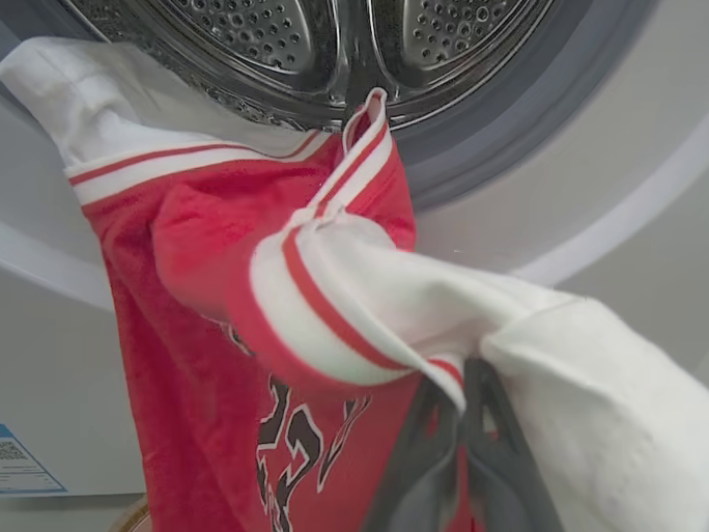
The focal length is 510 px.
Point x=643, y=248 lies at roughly 276 millimetres from the camera.
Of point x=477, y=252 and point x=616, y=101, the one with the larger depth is point x=477, y=252.
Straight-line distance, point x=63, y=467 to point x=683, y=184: 483 millimetres.
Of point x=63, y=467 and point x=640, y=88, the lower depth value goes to point x=640, y=88.
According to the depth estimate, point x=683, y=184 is 249 millimetres from the camera.
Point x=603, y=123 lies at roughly 247 millimetres from the camera.
